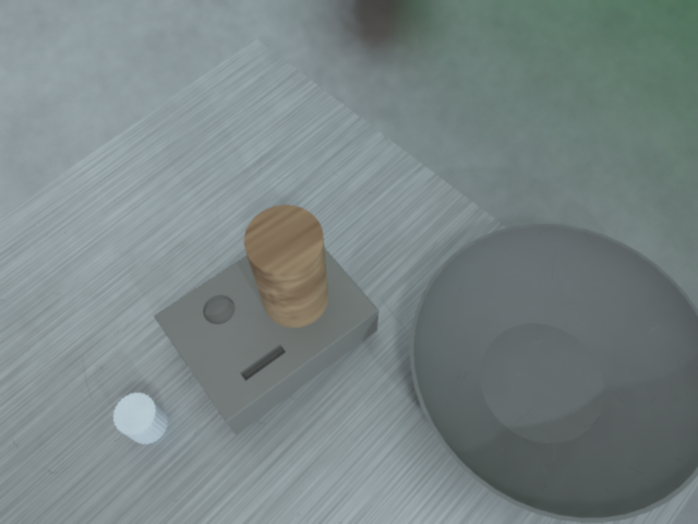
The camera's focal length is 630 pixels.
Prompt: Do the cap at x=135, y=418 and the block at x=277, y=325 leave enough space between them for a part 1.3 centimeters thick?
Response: Yes.

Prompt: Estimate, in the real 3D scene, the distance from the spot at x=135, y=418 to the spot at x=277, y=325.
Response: About 7.1 centimeters.

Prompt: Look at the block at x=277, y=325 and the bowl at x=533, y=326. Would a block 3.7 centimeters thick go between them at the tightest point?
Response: No.

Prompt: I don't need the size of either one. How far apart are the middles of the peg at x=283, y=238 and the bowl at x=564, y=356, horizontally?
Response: About 11.8 centimeters.

